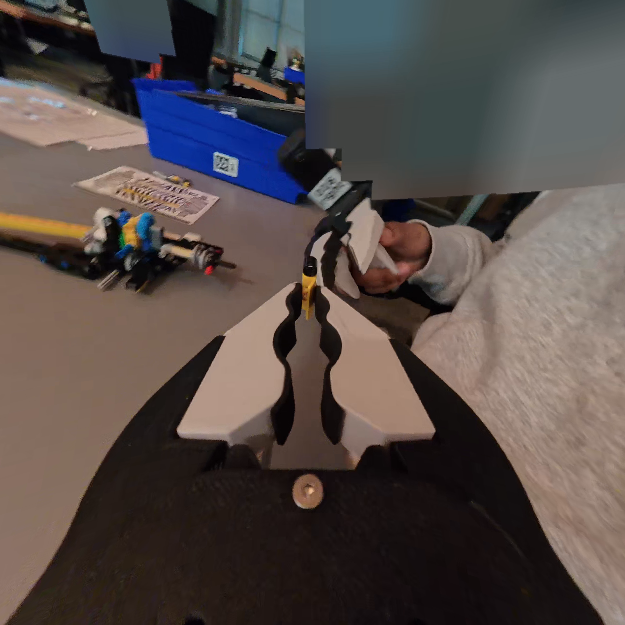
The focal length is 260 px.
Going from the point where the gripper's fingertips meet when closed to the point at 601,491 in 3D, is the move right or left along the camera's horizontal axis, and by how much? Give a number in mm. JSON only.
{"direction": "right", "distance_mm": 141}

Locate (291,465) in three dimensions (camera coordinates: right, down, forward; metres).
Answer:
(-0.014, 0.099, 0.170)

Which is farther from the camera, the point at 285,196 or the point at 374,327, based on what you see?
the point at 285,196

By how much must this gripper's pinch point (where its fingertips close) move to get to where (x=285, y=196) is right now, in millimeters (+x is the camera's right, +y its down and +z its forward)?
(-51, -201, 336)

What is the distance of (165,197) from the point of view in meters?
0.371

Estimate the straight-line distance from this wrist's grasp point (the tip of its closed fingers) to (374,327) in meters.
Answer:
0.061

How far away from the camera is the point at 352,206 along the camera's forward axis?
10.11 inches

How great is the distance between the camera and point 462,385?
19.0 cm

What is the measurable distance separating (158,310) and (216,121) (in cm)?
35.0

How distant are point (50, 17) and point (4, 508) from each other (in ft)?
8.260

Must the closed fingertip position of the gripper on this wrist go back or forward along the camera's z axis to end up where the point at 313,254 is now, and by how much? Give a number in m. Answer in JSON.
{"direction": "forward", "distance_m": 0.091}

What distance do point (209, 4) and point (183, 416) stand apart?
21.858ft

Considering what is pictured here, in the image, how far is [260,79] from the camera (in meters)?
1.480

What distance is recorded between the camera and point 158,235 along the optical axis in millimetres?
221

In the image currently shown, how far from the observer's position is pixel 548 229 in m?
0.228

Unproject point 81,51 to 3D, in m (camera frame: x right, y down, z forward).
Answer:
(-1.514, -1.710, 1.716)

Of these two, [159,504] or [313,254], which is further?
[313,254]

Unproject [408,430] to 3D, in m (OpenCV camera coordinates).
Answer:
(0.024, 0.029, 0.065)

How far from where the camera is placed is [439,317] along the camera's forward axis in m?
0.273

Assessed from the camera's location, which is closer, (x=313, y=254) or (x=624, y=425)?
(x=624, y=425)

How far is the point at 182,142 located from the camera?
440 millimetres

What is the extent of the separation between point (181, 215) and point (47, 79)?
14.165 ft

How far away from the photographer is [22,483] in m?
0.127

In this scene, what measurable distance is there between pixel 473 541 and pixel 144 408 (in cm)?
7.8

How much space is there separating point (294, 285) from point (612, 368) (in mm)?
189

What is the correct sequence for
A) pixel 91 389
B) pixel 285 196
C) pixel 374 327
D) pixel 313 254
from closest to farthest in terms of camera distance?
1. pixel 374 327
2. pixel 91 389
3. pixel 313 254
4. pixel 285 196

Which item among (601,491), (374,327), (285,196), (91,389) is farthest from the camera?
(285,196)
